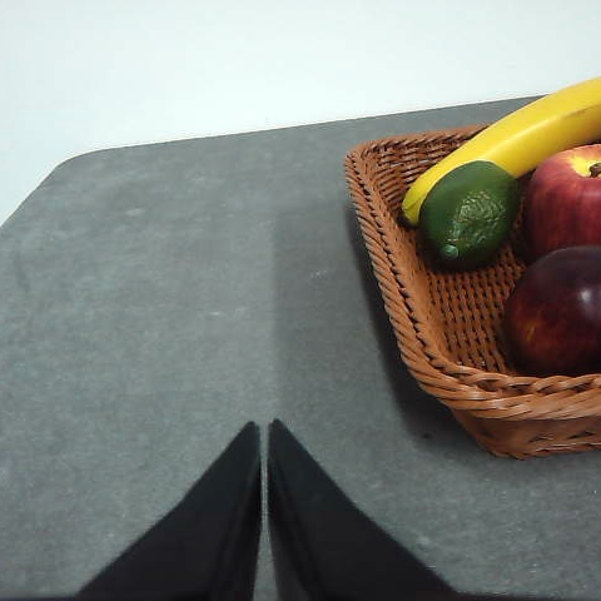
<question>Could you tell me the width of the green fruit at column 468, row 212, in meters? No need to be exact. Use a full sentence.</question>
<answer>To fit around the green fruit at column 468, row 212, the fingers should spread 0.05 meters.</answer>
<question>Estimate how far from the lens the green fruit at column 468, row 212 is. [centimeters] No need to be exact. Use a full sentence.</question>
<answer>The green fruit at column 468, row 212 has a depth from the camera of 33 centimeters.</answer>
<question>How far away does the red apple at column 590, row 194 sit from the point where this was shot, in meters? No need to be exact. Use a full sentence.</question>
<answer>Relative to the camera, the red apple at column 590, row 194 sits at a depth of 0.30 meters.</answer>
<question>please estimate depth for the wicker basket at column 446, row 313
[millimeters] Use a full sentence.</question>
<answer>The wicker basket at column 446, row 313 appears at a camera distance of 326 millimeters.</answer>
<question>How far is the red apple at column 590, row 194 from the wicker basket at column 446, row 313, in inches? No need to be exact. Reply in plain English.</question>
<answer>Straight-line distance, the red apple at column 590, row 194 to the wicker basket at column 446, row 313: 4 inches.</answer>
